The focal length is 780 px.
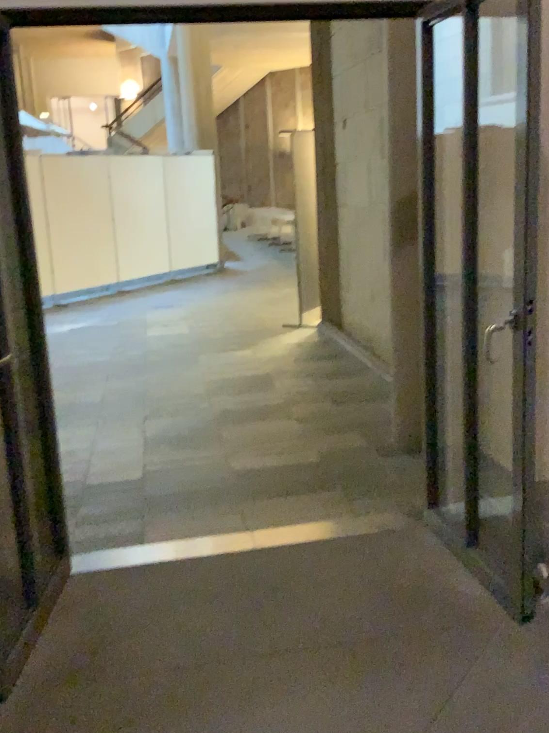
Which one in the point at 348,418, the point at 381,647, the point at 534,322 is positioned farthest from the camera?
the point at 348,418

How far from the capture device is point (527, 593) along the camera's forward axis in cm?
269

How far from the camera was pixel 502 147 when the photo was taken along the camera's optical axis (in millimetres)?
2762

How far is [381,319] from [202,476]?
5.05ft

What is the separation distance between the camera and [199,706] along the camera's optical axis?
2378 mm

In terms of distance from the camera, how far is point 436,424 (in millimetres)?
3437

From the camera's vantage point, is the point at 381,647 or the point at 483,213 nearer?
the point at 381,647

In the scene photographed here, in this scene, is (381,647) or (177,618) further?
(177,618)

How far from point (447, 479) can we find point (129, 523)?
1445 mm

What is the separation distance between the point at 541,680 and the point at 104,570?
170cm

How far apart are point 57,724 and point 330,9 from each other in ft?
8.66

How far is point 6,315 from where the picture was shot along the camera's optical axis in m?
2.94

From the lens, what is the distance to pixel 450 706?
7.62 ft

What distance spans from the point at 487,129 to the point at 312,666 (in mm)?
1942

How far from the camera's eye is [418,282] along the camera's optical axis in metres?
3.79

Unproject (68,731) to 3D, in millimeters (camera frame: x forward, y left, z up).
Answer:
(2305, 593, -1045)

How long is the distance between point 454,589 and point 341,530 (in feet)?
2.11

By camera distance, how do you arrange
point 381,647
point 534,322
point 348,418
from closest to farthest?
1. point 381,647
2. point 534,322
3. point 348,418

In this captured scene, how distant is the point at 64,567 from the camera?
317 centimetres

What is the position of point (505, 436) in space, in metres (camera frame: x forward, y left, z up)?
(3.01, -0.89, -0.27)

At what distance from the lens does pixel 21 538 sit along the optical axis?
2.77 m

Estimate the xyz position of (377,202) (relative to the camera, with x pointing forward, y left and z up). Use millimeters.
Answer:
(4866, -657, 1039)
